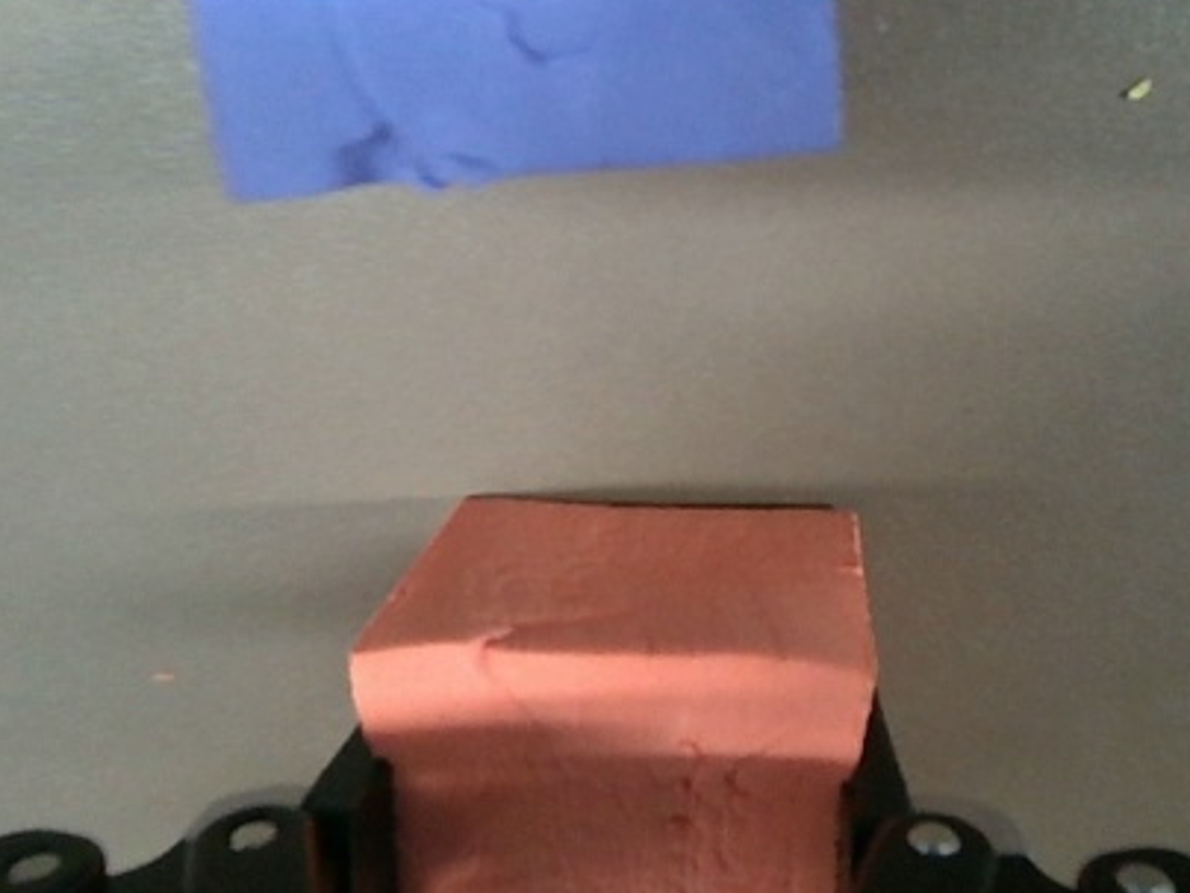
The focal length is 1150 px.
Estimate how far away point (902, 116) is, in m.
0.167
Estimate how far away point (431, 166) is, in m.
0.112
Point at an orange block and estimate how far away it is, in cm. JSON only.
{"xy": [617, 699], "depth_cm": 13.2}
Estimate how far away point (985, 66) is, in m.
0.165
